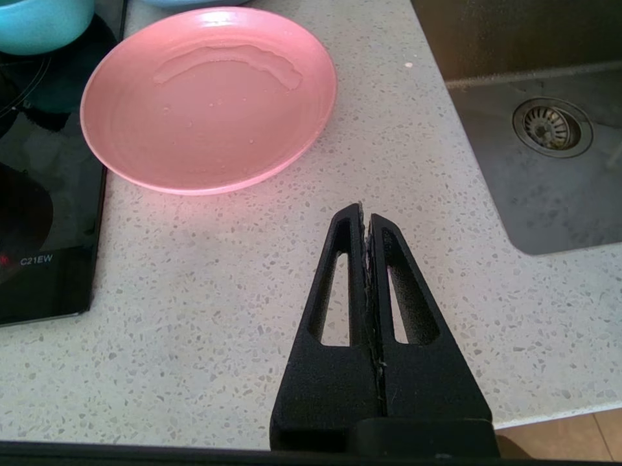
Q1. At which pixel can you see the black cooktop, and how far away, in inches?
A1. (2, 259), 11.9 inches

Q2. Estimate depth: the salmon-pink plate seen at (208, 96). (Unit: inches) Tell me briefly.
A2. Estimated at 14.6 inches.

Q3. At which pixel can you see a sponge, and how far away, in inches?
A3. This photo doesn't show any sponge.

